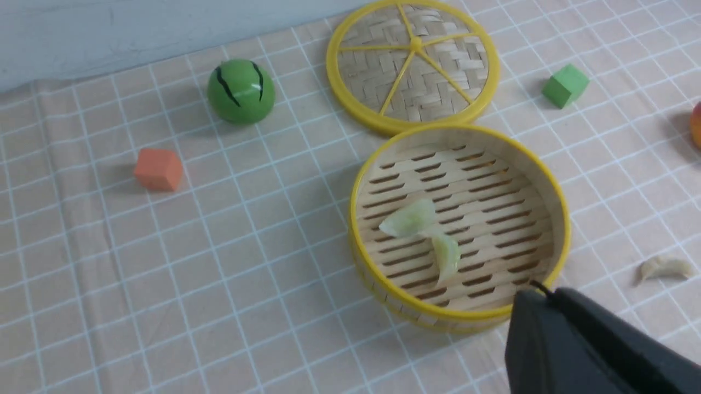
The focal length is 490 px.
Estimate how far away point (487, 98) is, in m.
0.63
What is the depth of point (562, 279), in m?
0.55
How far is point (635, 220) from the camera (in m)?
0.59
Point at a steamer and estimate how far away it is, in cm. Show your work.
Position in the image: (353, 218)
Opposite edges: (370, 289), (540, 160)
Span in pixels = √((540 − 370)² + (289 − 160)²) = 213 px
Real span ≈ 22.5 cm
Depth = focal length × real span ÷ span in pixels = 490 × 22.5 ÷ 213 = 51.8 cm
